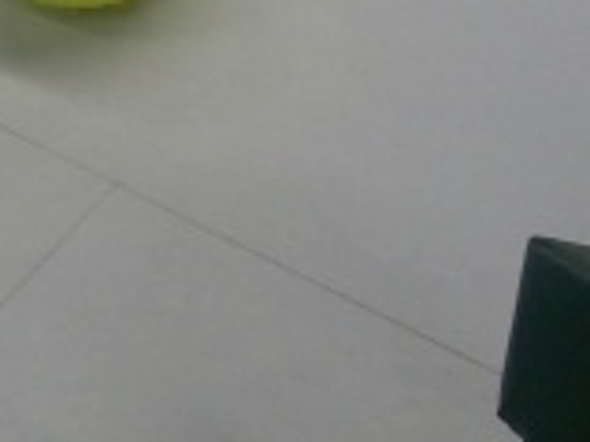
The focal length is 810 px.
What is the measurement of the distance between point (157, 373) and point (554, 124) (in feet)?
0.369

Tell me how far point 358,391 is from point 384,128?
70 millimetres

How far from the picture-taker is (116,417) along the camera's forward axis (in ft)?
0.457

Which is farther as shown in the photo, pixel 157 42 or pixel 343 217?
pixel 157 42

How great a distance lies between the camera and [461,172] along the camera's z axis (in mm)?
190

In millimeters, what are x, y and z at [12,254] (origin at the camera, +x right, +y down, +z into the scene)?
(-58, 7, 159)

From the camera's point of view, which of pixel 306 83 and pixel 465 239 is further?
pixel 306 83

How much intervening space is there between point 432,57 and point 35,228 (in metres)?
0.110

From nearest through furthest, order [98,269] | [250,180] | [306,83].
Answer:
1. [98,269]
2. [250,180]
3. [306,83]

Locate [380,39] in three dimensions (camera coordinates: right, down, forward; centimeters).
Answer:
(2.0, -4.7, 21.9)

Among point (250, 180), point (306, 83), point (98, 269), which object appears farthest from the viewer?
point (306, 83)

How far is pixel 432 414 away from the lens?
15.0 centimetres

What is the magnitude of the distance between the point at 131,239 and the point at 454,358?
0.066 meters

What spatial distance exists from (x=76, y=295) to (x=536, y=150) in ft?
0.356

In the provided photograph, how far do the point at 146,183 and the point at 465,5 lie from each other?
4.20 inches

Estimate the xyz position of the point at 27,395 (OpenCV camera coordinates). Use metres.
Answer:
(-0.048, 0.032, 0.139)

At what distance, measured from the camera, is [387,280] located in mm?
168

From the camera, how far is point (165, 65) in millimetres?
203

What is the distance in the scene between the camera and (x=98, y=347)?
0.148 metres

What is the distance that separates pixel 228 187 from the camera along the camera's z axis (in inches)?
7.03

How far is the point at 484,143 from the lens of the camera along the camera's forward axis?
0.648ft

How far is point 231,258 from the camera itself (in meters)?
0.166

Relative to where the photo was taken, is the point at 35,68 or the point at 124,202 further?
the point at 35,68
